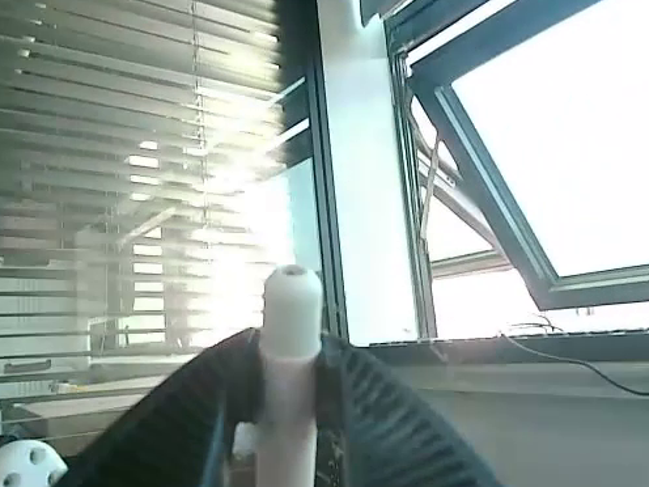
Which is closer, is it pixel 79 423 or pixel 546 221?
pixel 79 423

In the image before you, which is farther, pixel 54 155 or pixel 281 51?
pixel 281 51

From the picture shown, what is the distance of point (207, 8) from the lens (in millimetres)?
836

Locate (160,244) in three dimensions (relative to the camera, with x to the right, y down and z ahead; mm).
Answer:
(-210, 1, 754)

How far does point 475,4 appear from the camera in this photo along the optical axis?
0.867m

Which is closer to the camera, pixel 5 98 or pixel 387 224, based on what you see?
pixel 5 98

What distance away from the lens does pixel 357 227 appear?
0.919 m

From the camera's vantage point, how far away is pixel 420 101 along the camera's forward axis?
1016mm

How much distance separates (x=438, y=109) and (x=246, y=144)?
1.140 feet

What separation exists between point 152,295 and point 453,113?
0.576 meters

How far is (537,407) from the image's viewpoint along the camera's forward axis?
58.0cm

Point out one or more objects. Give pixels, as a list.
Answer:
- bright open window [581,117]

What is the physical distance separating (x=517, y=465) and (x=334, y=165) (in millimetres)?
496

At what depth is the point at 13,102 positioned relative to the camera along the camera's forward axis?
678 millimetres

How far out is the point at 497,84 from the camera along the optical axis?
0.971m

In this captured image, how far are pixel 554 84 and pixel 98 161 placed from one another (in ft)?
2.166

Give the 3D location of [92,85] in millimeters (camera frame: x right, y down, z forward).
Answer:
(-290, -197, 734)

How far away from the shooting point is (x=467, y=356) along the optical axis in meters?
0.604
